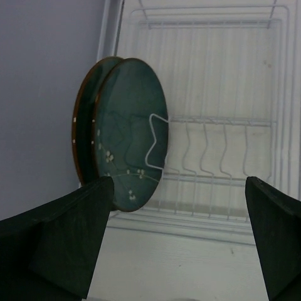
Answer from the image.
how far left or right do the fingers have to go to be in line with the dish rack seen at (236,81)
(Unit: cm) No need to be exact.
10 centimeters to the right
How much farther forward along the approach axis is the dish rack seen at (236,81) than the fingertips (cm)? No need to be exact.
31 centimeters
